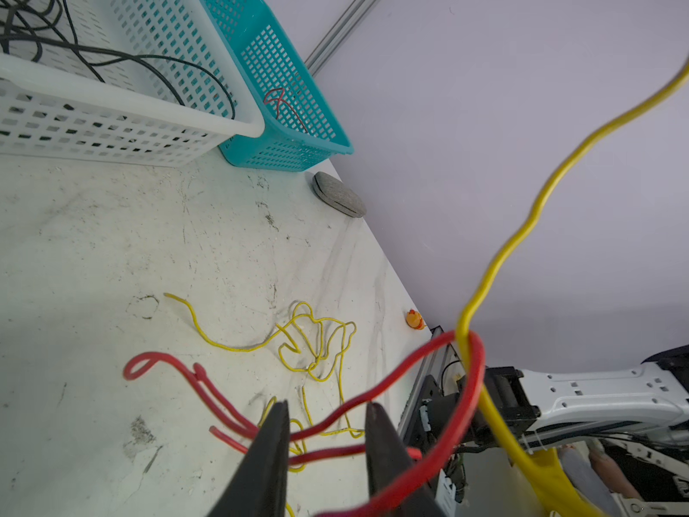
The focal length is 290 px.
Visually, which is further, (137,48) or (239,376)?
(137,48)

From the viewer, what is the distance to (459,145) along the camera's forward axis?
2.245ft

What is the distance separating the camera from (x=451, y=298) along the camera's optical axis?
0.750 meters

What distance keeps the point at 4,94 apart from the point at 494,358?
880mm

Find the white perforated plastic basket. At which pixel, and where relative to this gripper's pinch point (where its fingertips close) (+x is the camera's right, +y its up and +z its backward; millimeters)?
[103, 91], offset (-136, 141, -68)

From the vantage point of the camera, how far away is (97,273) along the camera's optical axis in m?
0.210

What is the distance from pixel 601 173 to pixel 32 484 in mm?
857

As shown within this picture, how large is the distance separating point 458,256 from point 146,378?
676 mm

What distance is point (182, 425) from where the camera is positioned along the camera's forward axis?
209 millimetres

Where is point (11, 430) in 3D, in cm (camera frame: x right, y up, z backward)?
(-17.6, -8.5, -14.6)

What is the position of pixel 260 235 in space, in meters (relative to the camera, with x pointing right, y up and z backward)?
(-0.112, 0.029, -0.381)

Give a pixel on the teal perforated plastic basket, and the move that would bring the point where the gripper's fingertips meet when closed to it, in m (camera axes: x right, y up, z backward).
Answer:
(290, 152), offset (-0.075, 0.197, -0.333)

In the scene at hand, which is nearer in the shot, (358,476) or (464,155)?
(358,476)

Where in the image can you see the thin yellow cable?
(506, 250)

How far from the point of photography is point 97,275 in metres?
0.210

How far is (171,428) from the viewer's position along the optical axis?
20.2cm

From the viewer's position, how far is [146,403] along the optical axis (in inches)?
7.78

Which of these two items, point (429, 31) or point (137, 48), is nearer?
point (137, 48)

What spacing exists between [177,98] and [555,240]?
0.740 m

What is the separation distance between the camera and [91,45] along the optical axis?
0.976 ft
